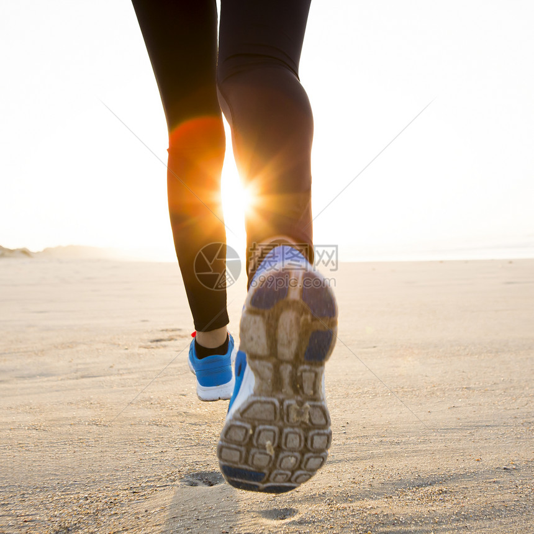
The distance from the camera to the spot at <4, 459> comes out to 80.9 centimetres.
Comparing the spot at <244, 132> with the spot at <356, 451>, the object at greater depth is the spot at <356, 451>.
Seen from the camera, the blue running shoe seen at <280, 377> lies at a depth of 57.2 centimetres.
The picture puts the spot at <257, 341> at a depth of 57.0 centimetres.
